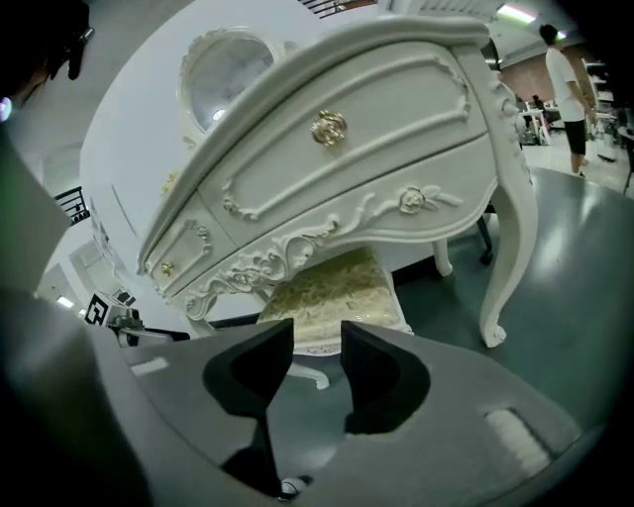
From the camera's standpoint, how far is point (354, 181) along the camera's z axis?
14.7 cm

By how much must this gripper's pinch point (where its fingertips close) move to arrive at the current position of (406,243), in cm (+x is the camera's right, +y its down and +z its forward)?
(11.4, -6.0, 6.0)

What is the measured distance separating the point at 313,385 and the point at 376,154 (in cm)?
79.0

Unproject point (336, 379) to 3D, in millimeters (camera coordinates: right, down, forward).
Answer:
(74, 543, 507)

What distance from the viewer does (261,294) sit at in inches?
30.40

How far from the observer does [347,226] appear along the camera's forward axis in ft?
0.56

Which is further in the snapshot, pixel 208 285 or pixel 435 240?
pixel 208 285

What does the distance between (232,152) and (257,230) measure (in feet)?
0.35

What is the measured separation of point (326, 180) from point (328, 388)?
72.5 cm

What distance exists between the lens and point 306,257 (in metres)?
0.21

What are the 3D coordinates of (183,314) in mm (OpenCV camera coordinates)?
(-459, 223, 387)

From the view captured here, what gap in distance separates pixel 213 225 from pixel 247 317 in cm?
108.5

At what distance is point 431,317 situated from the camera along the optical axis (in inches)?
19.95

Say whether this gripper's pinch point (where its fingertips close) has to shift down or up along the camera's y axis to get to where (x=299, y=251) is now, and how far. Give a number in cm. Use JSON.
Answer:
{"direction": "up", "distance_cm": 5.1}

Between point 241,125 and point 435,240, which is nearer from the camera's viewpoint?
point 241,125

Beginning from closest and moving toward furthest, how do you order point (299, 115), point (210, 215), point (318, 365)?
point (299, 115), point (210, 215), point (318, 365)

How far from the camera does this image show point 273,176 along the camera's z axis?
0.532 ft

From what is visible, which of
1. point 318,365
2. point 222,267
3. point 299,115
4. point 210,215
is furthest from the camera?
point 318,365

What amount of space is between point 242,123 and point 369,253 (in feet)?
1.25

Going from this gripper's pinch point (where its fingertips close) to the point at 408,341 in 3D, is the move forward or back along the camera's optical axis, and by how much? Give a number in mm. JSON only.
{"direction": "back", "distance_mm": 40}

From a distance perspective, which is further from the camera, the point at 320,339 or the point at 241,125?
the point at 320,339

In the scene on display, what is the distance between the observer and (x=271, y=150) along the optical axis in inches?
5.72

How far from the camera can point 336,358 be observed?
59.2 cm

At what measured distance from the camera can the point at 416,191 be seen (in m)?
0.13

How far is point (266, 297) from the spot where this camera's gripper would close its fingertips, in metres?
0.78

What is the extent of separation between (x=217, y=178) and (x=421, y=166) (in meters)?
0.24

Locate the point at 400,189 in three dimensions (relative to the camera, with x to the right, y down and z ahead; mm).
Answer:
(84, -61, 136)
